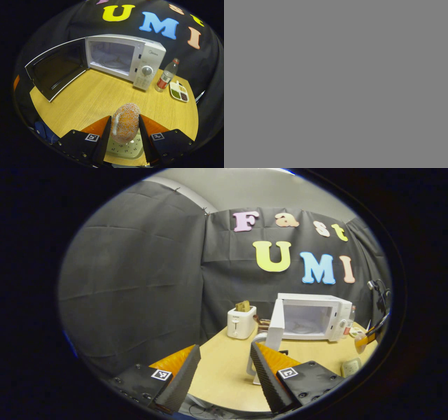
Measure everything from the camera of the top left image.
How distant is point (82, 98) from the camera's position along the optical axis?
320mm

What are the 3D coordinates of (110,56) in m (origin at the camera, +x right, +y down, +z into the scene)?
(-0.011, -0.184, 0.413)

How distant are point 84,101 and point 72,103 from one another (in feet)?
0.200

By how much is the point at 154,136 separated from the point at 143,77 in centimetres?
28.7

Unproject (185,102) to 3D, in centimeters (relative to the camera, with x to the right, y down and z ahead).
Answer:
(44.3, 13.0, 27.8)

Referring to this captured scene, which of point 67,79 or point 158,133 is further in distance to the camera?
point 67,79

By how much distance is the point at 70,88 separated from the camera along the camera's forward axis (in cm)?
36.0

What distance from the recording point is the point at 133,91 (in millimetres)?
359

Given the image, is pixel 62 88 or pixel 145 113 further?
pixel 62 88

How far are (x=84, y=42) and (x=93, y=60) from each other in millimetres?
155

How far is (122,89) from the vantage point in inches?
14.41

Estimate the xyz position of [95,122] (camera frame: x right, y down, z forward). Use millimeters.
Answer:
(-30, 73, 110)

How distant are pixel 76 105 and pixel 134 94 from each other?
10.85 inches

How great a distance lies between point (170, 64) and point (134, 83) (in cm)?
20.9

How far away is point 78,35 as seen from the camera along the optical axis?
687 millimetres

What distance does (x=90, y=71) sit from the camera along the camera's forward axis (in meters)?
0.471

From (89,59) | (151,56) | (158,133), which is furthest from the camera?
(89,59)

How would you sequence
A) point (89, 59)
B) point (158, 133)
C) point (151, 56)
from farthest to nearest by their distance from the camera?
point (89, 59), point (151, 56), point (158, 133)

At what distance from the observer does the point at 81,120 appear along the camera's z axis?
241 millimetres

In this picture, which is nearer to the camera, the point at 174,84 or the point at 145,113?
the point at 145,113

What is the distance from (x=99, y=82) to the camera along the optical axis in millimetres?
399

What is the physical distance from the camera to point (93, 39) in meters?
0.312

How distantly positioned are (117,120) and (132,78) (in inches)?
11.32
